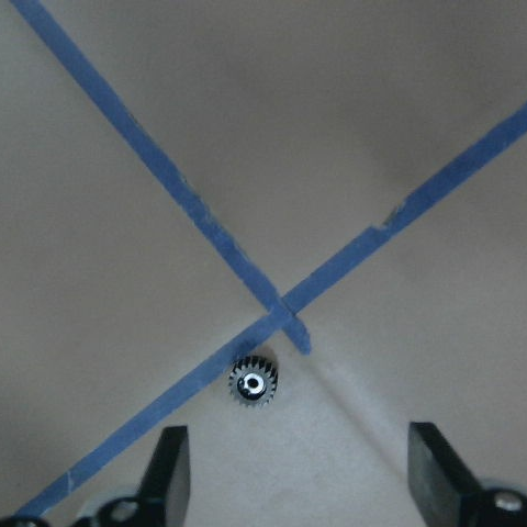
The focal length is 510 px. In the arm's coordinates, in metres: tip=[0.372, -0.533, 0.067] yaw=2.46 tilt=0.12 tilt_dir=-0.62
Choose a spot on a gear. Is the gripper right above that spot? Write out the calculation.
Gear: pixel (253, 379)
Going straight down, the gripper lands at: (304, 369)
Error right in the picture ≈ -0.024 m
Error up in the picture ≈ -0.004 m
Picture right, in the arm's axes = (cos(yaw), sin(yaw)) = (cos(2.46), sin(2.46)) = (-0.777, 0.630)
Picture up, in the arm's axes = (-sin(yaw), cos(yaw)) = (-0.630, -0.777)
Move = error right × picture right + error up × picture up = -0.024 × (-0.777, 0.630) + (-0.004) × (-0.630, -0.777) = (0.021, -0.012) m
New position = tip + move = (0.372, -0.533) + (0.021, -0.012) = (0.393, -0.545) m
Distance to move = √(0.021² + (-0.012)²) = 0.024 m
Lined up (within 0.02 m)? 0.024 ≥ 0.02, so no
